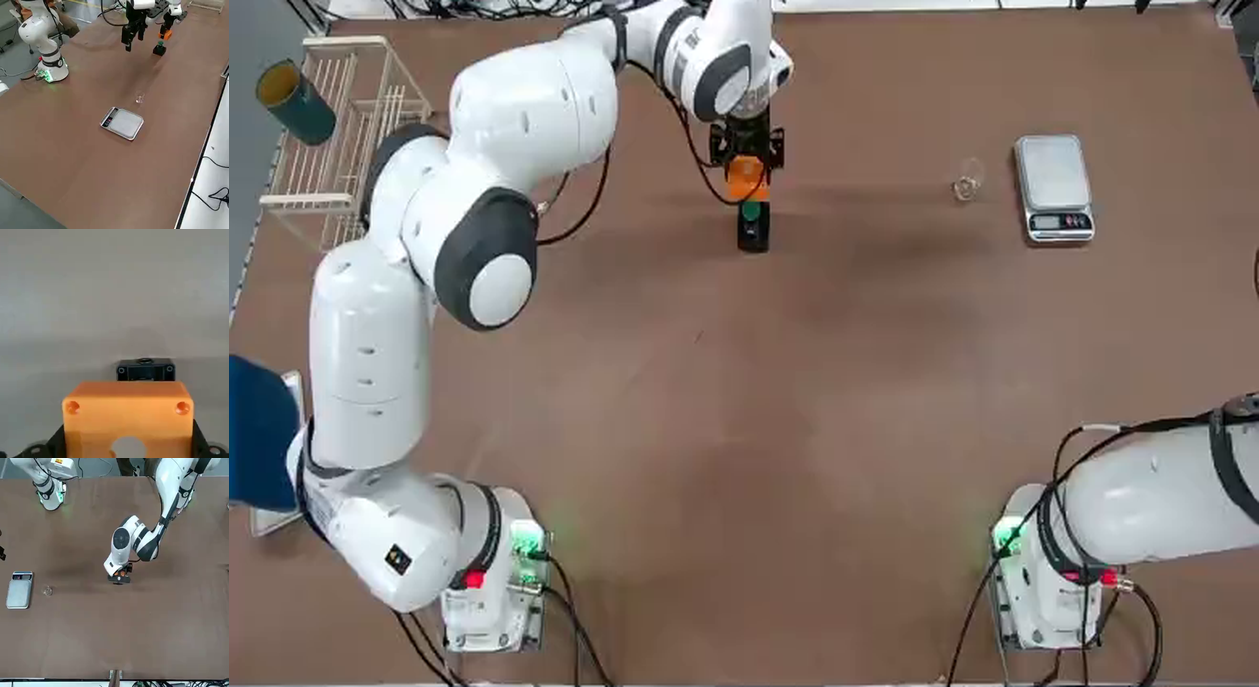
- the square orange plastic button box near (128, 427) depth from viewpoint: 11.8 cm
